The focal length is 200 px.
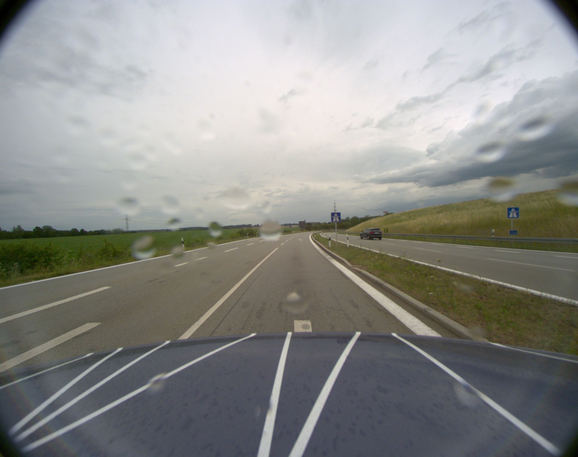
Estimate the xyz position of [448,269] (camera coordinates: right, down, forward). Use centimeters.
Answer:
(589, 144, 756)

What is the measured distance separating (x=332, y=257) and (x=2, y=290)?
1305 centimetres

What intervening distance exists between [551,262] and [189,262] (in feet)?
54.8

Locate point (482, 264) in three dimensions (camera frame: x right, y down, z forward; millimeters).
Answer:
(8248, 1430, 8687)

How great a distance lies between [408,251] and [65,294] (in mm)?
16374

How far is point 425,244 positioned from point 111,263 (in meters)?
23.6

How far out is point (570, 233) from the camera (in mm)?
15085

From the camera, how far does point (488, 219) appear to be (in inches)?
971

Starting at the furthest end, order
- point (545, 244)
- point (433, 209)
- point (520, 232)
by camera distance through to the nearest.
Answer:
point (433, 209) → point (520, 232) → point (545, 244)

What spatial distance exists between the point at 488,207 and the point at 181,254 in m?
43.5

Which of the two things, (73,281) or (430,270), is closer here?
(430,270)

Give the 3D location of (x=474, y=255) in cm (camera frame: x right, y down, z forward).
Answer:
(1037, 140, 1139)

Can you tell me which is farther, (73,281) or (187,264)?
(187,264)

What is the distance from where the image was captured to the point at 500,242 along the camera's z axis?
17655 millimetres

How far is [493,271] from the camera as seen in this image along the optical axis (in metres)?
7.17

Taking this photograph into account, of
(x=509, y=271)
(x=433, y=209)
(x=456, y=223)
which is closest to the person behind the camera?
(x=509, y=271)

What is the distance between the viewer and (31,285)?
23.9ft

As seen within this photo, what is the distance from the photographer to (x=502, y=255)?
11.3 meters

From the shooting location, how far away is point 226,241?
26202 millimetres

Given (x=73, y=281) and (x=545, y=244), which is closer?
(x=73, y=281)

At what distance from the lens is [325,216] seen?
1713 centimetres

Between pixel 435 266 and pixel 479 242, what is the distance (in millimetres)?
16097

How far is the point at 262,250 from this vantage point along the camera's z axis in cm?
1592
